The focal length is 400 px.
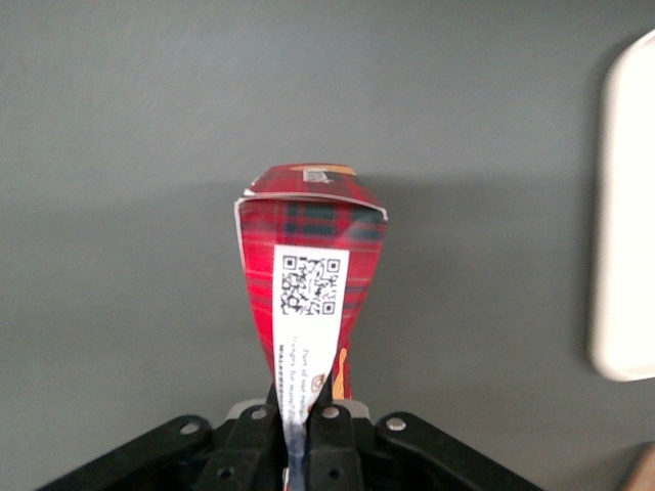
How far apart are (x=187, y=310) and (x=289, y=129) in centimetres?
15.2

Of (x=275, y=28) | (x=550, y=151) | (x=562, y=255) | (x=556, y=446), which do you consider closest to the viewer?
(x=275, y=28)

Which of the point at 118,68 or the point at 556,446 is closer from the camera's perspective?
the point at 118,68

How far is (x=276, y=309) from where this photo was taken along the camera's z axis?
0.390 feet

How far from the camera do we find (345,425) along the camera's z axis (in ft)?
0.36

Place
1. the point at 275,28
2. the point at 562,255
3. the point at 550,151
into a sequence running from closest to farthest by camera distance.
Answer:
the point at 275,28 → the point at 550,151 → the point at 562,255

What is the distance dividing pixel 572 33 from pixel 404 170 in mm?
140

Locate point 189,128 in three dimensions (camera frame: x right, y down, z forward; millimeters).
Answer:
(-93, -81, 260)

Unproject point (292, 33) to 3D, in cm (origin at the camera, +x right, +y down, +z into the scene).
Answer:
(-2.4, -13.7, 24.9)

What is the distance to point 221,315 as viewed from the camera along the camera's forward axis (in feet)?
0.98

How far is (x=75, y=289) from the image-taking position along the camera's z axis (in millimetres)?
286

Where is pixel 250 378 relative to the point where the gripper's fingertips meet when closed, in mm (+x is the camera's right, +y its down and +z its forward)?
(-52, 50, 153)

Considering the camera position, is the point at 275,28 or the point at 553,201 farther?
the point at 553,201

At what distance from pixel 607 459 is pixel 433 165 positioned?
0.33 m

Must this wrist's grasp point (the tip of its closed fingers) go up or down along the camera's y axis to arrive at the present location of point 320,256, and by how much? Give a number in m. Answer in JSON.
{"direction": "up", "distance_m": 0.051}

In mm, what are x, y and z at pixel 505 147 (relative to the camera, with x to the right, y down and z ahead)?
(123, -73, 278)

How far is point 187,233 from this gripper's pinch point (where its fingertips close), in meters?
0.16

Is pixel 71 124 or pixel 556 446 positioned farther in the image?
pixel 556 446

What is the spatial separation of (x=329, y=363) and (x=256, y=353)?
0.657ft

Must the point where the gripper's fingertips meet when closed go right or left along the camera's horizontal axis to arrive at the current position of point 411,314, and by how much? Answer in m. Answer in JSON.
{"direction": "right", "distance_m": 0.076}

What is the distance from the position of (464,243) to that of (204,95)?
0.686 ft

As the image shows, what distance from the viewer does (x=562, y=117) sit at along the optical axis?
27.5 centimetres

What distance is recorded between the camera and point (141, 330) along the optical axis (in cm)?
29.8

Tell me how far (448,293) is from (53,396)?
31.9 centimetres

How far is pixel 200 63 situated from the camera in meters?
0.25

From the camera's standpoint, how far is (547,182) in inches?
11.31

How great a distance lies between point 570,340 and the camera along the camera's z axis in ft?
1.07
